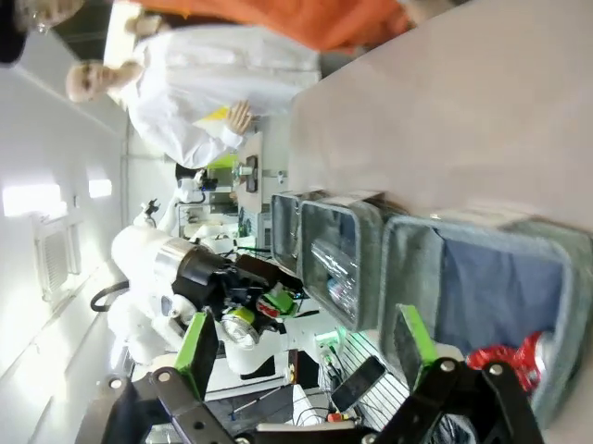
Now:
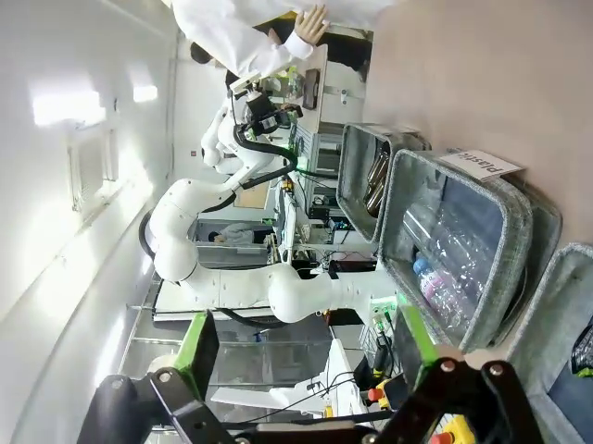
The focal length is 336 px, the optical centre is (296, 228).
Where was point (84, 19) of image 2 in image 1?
[45, 116]
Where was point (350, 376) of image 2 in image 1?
[313, 412]
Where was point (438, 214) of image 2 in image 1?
[340, 244]
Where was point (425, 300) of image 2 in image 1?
[336, 305]
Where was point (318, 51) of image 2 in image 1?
[252, 139]
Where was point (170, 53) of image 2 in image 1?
[122, 149]
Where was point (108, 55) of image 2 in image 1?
[67, 152]
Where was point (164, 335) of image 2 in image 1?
hidden
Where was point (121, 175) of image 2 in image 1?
[84, 268]
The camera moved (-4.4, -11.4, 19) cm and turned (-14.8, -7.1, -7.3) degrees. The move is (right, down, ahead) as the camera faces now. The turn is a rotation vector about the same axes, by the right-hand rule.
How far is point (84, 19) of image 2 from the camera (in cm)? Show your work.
Same point in image 1: (45, 116)
Lens distortion: too large to triangulate
Depth ~ 192.5 cm
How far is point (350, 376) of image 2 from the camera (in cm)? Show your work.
Same point in image 1: (313, 412)
Lens distortion: too large to triangulate
Depth ~ 102.3 cm
